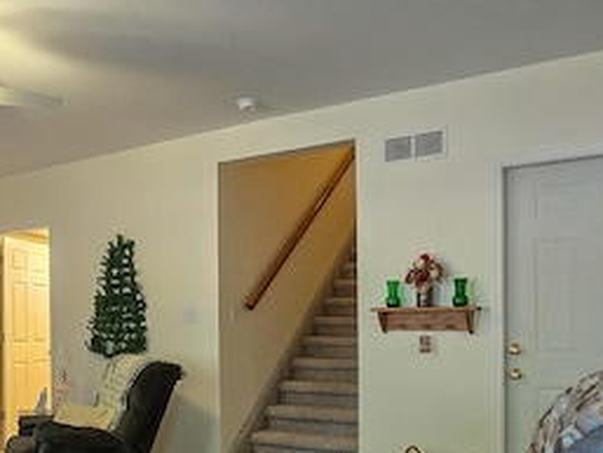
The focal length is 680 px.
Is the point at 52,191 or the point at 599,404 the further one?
the point at 52,191

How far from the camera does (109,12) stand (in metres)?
3.10

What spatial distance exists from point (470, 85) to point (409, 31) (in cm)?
86

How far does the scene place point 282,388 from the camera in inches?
215

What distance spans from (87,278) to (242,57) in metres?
2.58

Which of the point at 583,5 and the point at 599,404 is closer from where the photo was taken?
the point at 599,404

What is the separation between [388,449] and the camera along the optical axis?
4220 millimetres

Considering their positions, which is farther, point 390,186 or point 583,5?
point 390,186

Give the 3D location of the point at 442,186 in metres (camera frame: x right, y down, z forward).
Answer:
(0.78, -0.20, 4.31)

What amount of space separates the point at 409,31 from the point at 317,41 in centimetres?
43

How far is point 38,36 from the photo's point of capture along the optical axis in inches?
128

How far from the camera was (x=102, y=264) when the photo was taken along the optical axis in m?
5.36

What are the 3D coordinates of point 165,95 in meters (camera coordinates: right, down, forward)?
(-0.84, -0.76, 4.17)

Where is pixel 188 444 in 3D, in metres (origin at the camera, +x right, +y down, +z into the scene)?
(-0.84, 1.62, 4.83)

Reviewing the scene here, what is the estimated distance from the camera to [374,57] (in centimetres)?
386

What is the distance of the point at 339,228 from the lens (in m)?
6.68

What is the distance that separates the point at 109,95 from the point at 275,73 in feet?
3.26

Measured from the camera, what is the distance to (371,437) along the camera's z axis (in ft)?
14.0

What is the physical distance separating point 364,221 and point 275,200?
1.39 meters

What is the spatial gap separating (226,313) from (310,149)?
1.29 metres

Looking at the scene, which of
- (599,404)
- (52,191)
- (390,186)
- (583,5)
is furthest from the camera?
(52,191)

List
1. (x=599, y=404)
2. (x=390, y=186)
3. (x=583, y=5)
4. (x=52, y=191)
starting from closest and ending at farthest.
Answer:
(x=599, y=404) → (x=583, y=5) → (x=390, y=186) → (x=52, y=191)

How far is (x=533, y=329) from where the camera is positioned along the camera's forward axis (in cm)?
402
